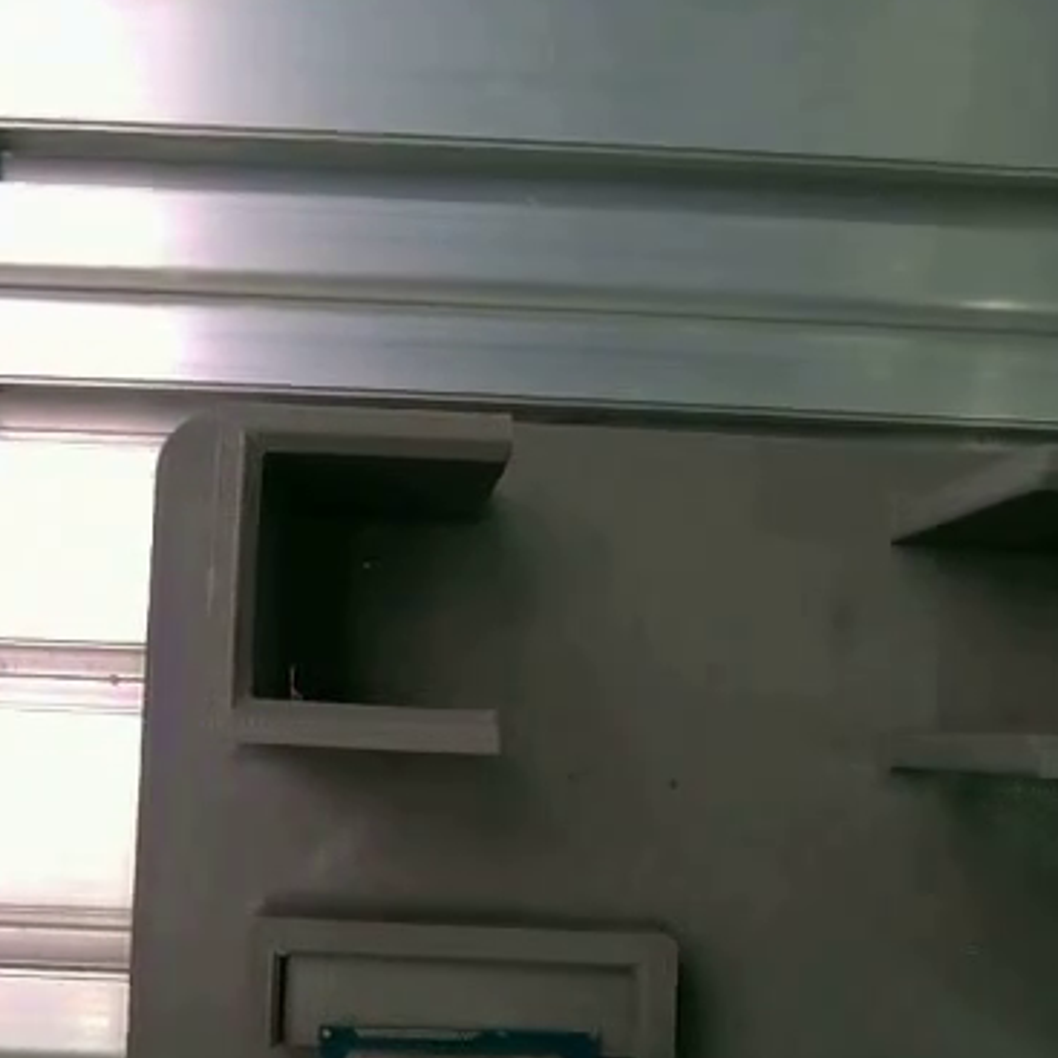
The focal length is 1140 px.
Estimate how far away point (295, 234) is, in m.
0.176
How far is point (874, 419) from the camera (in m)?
0.175
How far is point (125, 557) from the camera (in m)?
0.174
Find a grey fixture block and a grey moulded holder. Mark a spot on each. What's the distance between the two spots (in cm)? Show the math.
Grey fixture block: pixel (330, 967), depth ≈ 15.6 cm
Grey moulded holder: pixel (315, 482), depth ≈ 14.5 cm
Offset in the image plane ≈ 6.4 cm
Depth offset = 15.6 − 14.5 = 1.1 cm
Distance = √(offset in the image plane² + depth offset²) = √(6.4² + 1.1²) = 6.5 cm
